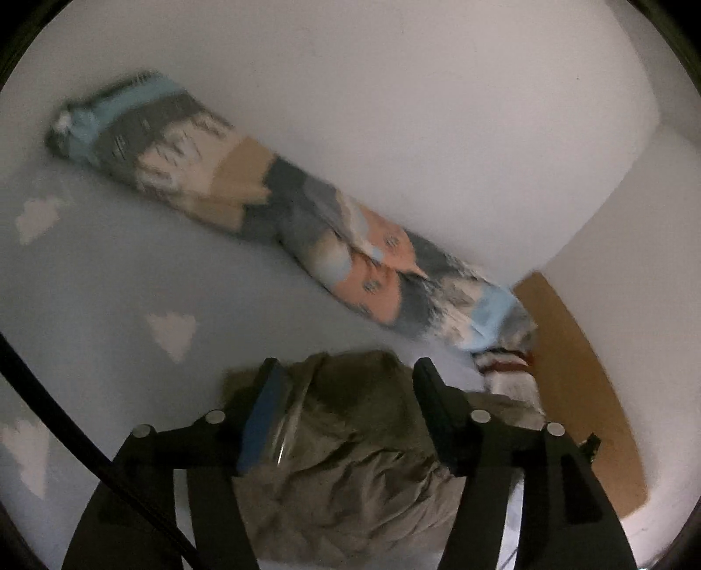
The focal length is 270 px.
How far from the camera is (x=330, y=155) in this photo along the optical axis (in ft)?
2.97

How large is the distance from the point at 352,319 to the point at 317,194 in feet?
1.09

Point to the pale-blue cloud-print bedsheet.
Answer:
[109,280]

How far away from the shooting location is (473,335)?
0.80 meters

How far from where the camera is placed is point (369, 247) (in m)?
0.70

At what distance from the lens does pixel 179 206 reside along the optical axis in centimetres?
47.1

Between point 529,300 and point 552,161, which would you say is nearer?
point 552,161

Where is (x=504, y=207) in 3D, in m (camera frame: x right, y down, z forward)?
(0.708, -0.386, 1.035)

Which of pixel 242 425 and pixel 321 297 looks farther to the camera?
pixel 321 297

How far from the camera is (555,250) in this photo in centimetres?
117.7

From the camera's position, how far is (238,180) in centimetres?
51.8

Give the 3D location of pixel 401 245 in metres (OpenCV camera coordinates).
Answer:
(0.165, -0.144, 0.805)

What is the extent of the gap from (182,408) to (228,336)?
15.1 cm

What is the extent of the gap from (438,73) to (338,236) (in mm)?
728

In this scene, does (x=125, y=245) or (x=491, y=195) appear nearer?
(x=125, y=245)

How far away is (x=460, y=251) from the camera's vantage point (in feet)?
3.94

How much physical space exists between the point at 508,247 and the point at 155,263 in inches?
55.29

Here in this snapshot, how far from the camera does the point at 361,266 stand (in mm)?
667
